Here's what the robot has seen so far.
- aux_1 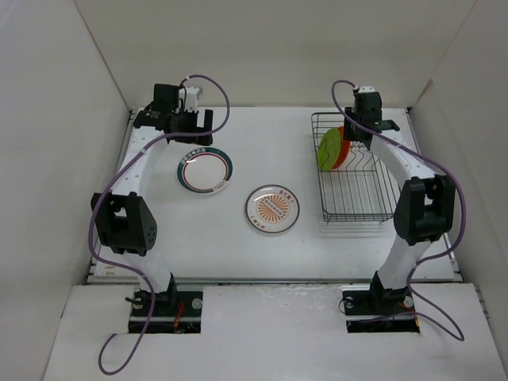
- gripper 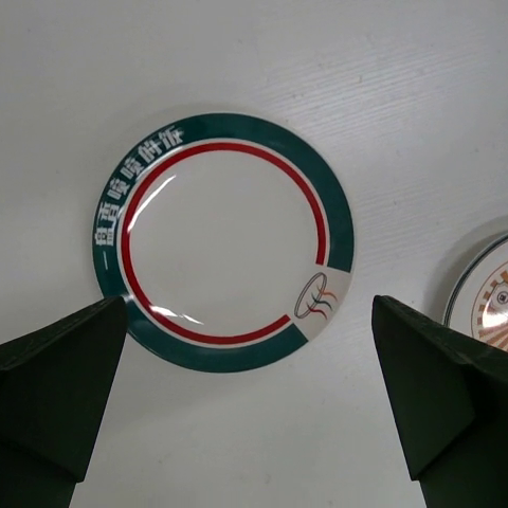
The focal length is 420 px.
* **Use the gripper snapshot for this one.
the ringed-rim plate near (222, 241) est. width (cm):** 19
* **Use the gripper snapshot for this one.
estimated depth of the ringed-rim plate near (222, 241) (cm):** 32
